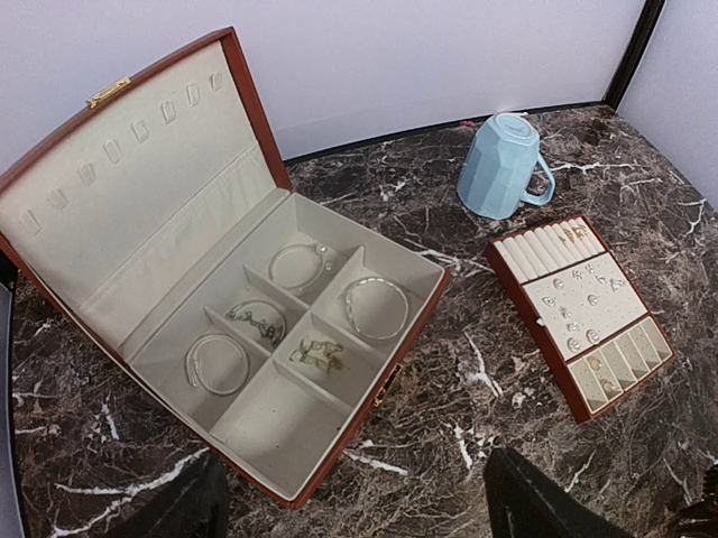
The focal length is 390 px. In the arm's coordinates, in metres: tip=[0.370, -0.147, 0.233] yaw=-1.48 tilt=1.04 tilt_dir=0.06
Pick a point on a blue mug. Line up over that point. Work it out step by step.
Blue mug: pixel (505, 156)
Where the gripper would land: (344, 498)
Gap right in the image ≈ 0.166 m
Gap up in the image ≈ 0.304 m
Image right, in the arm's axes = (cos(yaw), sin(yaw)) = (cos(-1.48), sin(-1.48)) = (0.091, -0.996)
Image up, in the arm's axes = (-sin(yaw), cos(yaw)) = (0.996, 0.091)
Move = gap right · image right + gap up · image up = 0.166 · (0.091, -0.996) + 0.304 · (0.996, 0.091) = (0.318, -0.138) m
New position = tip + move = (0.370, -0.147) + (0.318, -0.138) = (0.688, -0.285) m
Length of the move = √(0.318² + (-0.138)²) = 0.347 m
Lined up before moving (within 0.02 m)? 0.347 ≥ 0.02, so no
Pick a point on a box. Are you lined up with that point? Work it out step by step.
Box: pixel (242, 299)
Where the gripper would land: (344, 498)
Gap right in the image ≈ -0.099 m
Gap up in the image ≈ 0.179 m
Image right, in the arm's axes = (cos(yaw), sin(yaw)) = (cos(-1.48), sin(-1.48)) = (0.091, -0.996)
Image up, in the arm's axes = (-sin(yaw), cos(yaw)) = (0.996, 0.091)
Move = gap right · image right + gap up · image up = -0.099 · (0.091, -0.996) + 0.179 · (0.996, 0.091) = (0.169, 0.115) m
New position = tip + move = (0.370, -0.147) + (0.169, 0.115) = (0.539, -0.032) m
Length of the move = √(0.169² + 0.115²) = 0.204 m
Lined up (within 0.02 m)? 0.204 ≥ 0.02, so no
